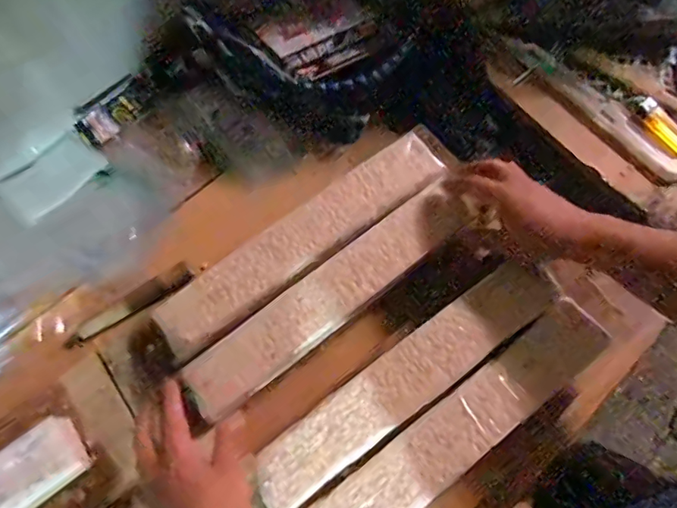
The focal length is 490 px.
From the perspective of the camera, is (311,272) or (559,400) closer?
(559,400)

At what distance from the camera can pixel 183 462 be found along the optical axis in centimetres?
46.0

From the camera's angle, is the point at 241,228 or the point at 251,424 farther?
the point at 241,228

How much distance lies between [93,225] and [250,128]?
0.234 m

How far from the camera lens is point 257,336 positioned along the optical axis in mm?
541

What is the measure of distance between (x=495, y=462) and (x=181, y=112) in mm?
581

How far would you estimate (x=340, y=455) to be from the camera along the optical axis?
48.7 centimetres

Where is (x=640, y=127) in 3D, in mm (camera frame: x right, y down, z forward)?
(374, -157, 580)

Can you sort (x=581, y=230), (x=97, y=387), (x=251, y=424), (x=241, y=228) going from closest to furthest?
(x=581, y=230), (x=251, y=424), (x=97, y=387), (x=241, y=228)

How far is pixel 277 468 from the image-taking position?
0.491m

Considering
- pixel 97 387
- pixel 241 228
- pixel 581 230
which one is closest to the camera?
pixel 581 230

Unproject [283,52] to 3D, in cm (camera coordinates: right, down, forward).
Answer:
(-6.6, -24.9, 61.8)

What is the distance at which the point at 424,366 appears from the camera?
0.501m

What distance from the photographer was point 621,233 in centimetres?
44.3

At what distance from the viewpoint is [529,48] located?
0.601 metres

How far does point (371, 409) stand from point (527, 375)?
0.538 ft

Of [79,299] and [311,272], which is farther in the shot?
[79,299]

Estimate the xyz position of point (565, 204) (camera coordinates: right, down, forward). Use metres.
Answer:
(0.228, -0.050, 0.475)

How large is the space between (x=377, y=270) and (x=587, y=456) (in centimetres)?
28.1

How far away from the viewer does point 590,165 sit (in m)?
0.583

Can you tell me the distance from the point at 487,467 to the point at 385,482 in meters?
0.105

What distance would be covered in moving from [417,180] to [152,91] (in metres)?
0.384

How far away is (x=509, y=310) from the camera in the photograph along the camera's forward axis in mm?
505
